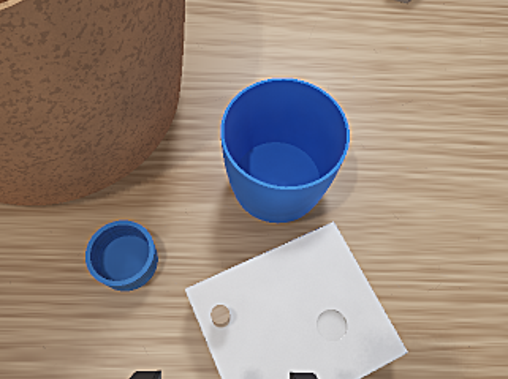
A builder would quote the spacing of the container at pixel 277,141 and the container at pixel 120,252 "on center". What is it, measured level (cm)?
12.6 cm
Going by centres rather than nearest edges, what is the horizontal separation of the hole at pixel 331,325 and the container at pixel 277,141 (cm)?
11.7 cm
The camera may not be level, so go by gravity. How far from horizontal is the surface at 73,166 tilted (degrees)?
82°
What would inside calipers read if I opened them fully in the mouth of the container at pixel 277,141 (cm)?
7.8 cm
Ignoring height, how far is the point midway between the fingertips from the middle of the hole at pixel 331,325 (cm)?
6.9 cm
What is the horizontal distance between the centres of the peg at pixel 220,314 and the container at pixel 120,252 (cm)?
8.2 cm
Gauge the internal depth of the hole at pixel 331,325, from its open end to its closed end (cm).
0.4 cm
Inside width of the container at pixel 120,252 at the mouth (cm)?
3.9 cm
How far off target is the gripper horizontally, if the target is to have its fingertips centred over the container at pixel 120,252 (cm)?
11.3 cm
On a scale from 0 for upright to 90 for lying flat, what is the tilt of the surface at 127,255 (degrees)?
90°
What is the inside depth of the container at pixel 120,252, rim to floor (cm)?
2.0 cm
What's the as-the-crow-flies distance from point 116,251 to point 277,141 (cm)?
14.9 cm
